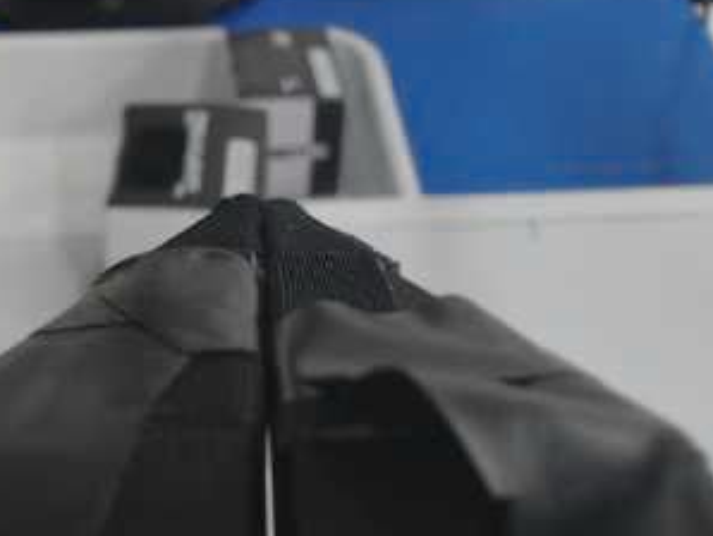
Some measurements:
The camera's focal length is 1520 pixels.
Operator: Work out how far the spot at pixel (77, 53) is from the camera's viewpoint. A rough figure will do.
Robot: 69 centimetres
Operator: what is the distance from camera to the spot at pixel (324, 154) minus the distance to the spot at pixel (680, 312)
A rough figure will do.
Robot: 16 centimetres
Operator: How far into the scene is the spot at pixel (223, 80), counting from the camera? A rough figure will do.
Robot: 69 centimetres
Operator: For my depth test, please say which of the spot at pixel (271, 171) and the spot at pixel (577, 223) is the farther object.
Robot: the spot at pixel (271, 171)
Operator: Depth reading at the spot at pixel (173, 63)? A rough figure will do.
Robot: 70 centimetres
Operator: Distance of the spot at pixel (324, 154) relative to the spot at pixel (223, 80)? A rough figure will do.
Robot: 6 centimetres
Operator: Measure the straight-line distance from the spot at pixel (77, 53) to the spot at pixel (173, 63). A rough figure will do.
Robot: 4 centimetres
